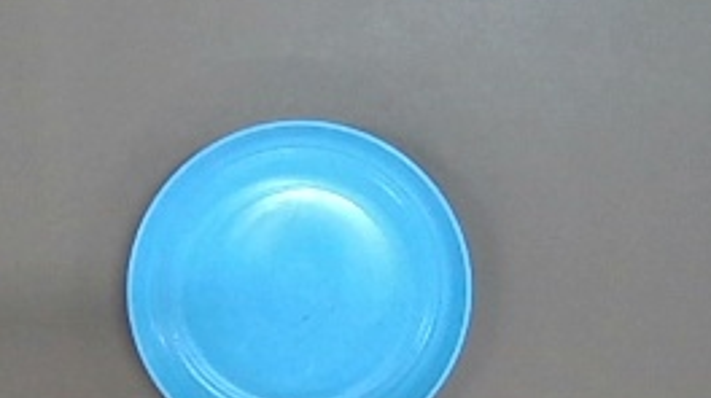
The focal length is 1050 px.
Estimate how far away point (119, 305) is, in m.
0.627
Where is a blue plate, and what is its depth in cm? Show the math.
Location: (300, 264)
Endpoints: (127, 290), (469, 290)
Span in pixels = 469 − 127 = 342 px
Actual span ≈ 19.7 cm
Depth = focal length × actual span / span in pixels = 1050 × 19.7 / 342 = 60.5 cm
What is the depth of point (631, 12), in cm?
59.4
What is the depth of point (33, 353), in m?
0.633
